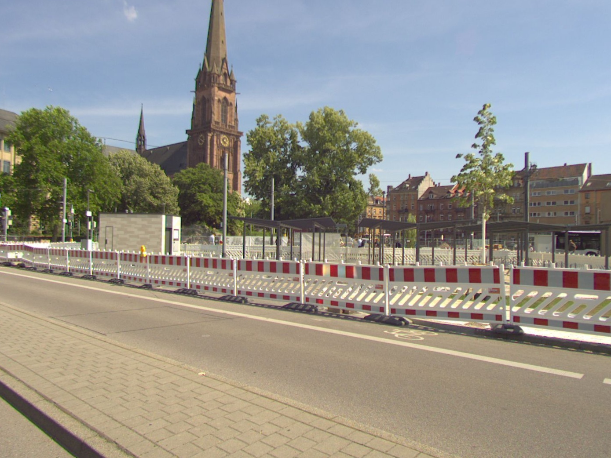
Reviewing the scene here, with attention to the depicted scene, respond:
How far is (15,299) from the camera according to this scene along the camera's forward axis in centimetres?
1028

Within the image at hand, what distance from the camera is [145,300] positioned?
35.7ft

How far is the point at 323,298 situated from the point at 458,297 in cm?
504

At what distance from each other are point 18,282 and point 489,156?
16.0m

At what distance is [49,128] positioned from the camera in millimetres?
62439

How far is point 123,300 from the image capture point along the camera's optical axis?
423 inches

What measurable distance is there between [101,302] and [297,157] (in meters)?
52.5

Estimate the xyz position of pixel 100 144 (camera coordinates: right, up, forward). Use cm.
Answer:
(-3232, 1293, 6854)

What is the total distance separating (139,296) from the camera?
11742 mm

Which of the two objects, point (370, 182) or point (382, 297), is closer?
point (382, 297)

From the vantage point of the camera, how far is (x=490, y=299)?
13030mm

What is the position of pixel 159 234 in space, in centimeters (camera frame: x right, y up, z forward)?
(-801, -31, 2401)

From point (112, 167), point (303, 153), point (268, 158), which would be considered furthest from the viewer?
point (112, 167)

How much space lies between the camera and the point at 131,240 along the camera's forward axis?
24.1m

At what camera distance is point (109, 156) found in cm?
7447

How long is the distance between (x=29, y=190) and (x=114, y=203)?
492 inches

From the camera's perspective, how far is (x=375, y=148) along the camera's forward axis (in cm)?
6236

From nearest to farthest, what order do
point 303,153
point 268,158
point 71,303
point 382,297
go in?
point 71,303, point 382,297, point 268,158, point 303,153

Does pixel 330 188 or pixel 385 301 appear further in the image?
pixel 330 188

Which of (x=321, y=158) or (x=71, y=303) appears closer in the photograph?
(x=71, y=303)

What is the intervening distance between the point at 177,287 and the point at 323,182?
161 ft

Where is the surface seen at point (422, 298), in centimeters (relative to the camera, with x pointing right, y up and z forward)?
(336, -193, 1263)

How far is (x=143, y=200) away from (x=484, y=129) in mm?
68094
